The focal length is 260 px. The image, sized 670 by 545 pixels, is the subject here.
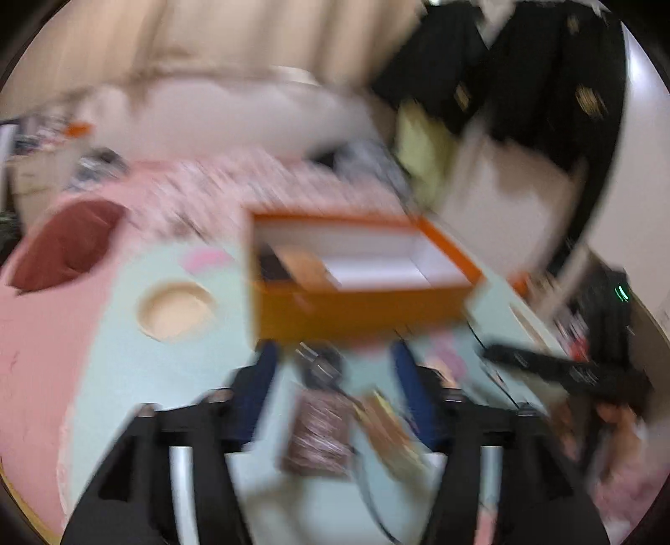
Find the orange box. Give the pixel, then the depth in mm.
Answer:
(360, 301), 196 mm

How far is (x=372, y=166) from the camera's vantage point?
3.974 feet

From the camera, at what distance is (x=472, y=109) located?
0.658 metres

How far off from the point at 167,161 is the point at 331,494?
1.601 m

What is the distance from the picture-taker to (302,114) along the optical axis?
1.203 meters

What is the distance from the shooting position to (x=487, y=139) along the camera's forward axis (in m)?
0.767

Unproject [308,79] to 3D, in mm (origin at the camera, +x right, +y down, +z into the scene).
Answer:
(-137, -1070, 1044)

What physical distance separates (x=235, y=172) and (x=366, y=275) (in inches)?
35.11

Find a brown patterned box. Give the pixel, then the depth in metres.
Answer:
[318,432], 0.133 metres

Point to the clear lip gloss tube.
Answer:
(389, 427)

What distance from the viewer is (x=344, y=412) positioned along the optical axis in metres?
0.148

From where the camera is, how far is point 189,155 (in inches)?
45.31

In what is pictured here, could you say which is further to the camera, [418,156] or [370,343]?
[418,156]

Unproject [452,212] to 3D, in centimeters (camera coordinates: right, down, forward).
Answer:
(50.4, -29.8, 99.7)

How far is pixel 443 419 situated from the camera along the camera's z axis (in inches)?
2.62

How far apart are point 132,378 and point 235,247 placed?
20.2 centimetres

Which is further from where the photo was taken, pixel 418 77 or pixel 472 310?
pixel 418 77

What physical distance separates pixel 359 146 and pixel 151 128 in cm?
117.4

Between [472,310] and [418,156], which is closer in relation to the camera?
[472,310]

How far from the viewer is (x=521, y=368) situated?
14.7 centimetres
